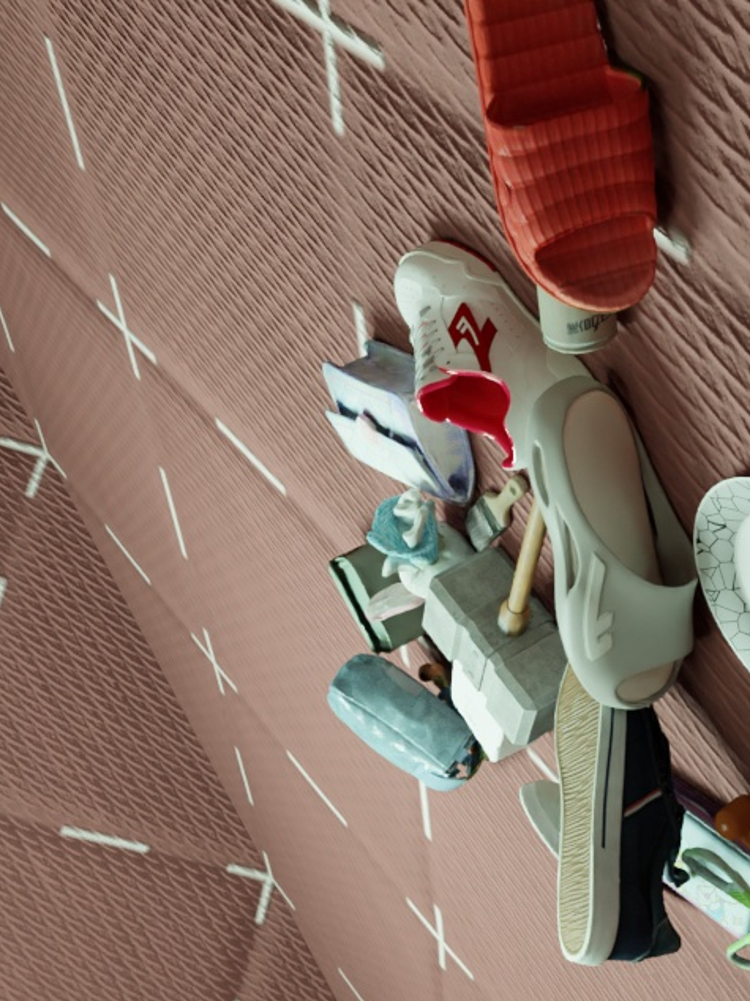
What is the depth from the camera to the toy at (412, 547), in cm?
138.4
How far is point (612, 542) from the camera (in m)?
1.022
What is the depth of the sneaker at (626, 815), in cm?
117.4
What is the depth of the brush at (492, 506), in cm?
131.2
